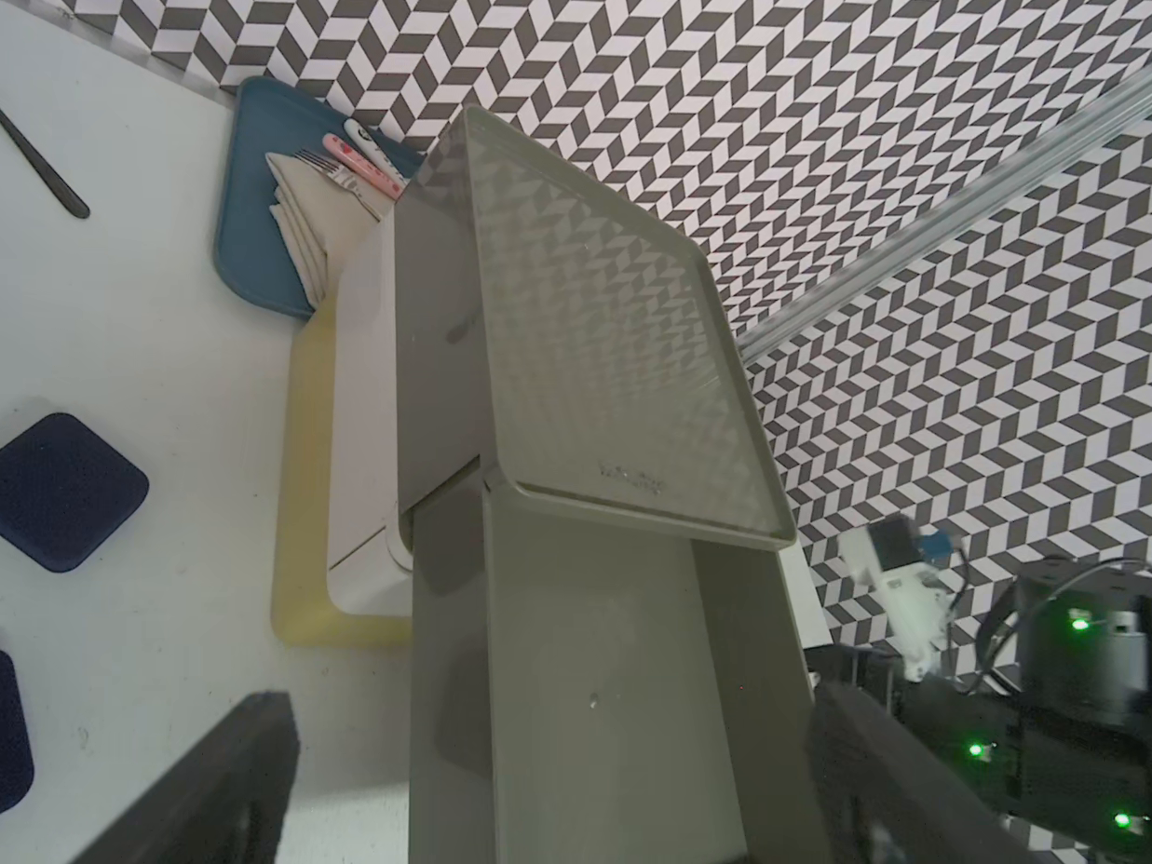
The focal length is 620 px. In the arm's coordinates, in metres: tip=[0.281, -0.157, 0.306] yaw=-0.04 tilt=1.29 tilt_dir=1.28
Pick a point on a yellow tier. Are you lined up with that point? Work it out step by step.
Yellow tier: at (304, 525)
Where the gripper would land if lowered straight down: (82, 858)
Offset right in the picture: about 0.044 m
Offset up in the picture: about 0.134 m
Picture right, in the arm's axes = (cos(yaw), sin(yaw)) = (cos(-0.04), sin(-0.04)) = (0.999, -0.040)
Picture up, in the arm's axes = (-sin(yaw), cos(yaw)) = (0.040, 0.999)
Move = offset right * picture right + offset up * picture up = 0.044 * (0.999, -0.040) + 0.134 * (0.040, 0.999) = (0.049, 0.132) m
Goal = tip + move = (0.281, -0.157) + (0.049, 0.132) = (0.330, -0.025) m
Length of the move = sqrt(0.049^2 + 0.132^2) = 0.141 m
Lined up (within 0.02 m)? 0.141 >= 0.02, so no
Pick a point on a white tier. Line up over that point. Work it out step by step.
White tier: at (362, 428)
Where the gripper would land if lowered straight down: (82, 858)
Offset right in the picture: about 0.039 m
Offset up in the picture: about 0.156 m
Picture right, in the arm's axes = (cos(yaw), sin(yaw)) = (cos(-0.04), sin(-0.04)) = (0.999, -0.040)
Picture up, in the arm's axes = (-sin(yaw), cos(yaw)) = (0.040, 0.999)
Move = offset right * picture right + offset up * picture up = 0.039 * (0.999, -0.040) + 0.156 * (0.040, 0.999) = (0.045, 0.154) m
Goal = tip + move = (0.281, -0.157) + (0.045, 0.154) = (0.326, -0.003) m
Length of the move = sqrt(0.045^2 + 0.154^2) = 0.160 m
Lined up to begin with (within 0.02 m)? 0.160 >= 0.02, so no
